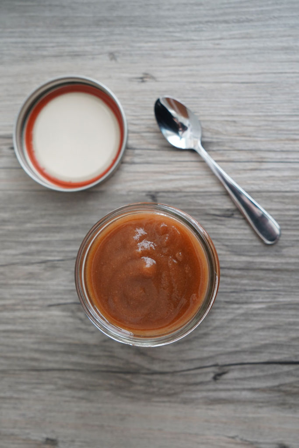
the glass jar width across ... 0.09 m
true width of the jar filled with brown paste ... 0.09 m
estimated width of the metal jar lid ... 0.08 m
